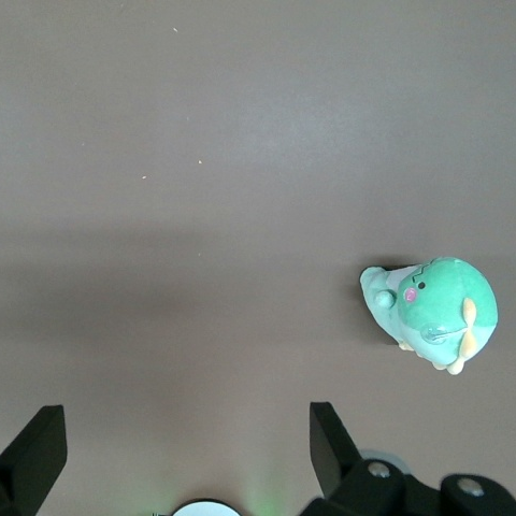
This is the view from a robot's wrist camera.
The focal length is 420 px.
forward reach from the fingertips to the toy near (435, 306) - 0.287 m
the toy near (435, 306) left/right of gripper - right
